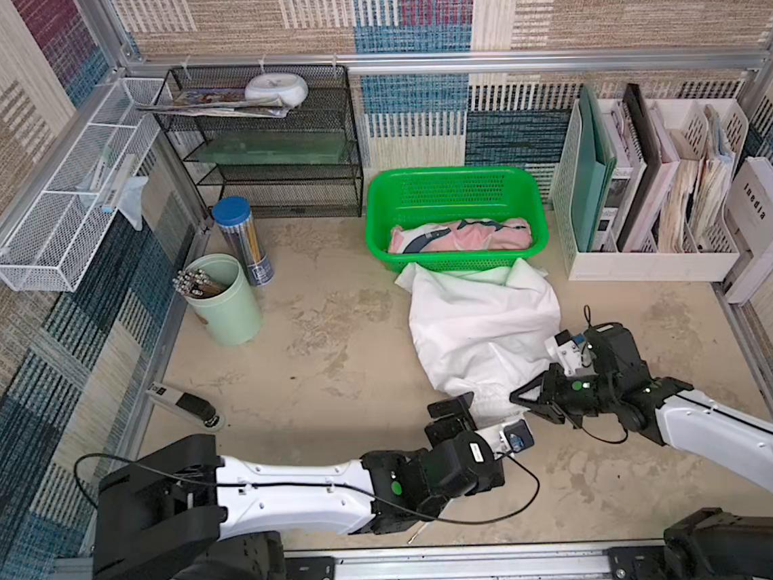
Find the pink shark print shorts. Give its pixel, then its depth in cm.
(472, 233), 107.2 cm
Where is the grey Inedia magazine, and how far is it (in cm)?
(767, 216), 94.6 cm
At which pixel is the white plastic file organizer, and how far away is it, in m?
(674, 215), 1.011 m
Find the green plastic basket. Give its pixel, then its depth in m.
(467, 218), 1.098 m
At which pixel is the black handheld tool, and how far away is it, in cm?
(201, 408), 87.2 cm
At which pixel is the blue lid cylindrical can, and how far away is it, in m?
(232, 214), 0.941 m
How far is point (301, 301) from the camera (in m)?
1.072
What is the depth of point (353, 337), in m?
1.018
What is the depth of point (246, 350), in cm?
101.3
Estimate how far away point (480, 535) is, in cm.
79.3
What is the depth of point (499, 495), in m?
0.825
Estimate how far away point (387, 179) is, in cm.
116.9
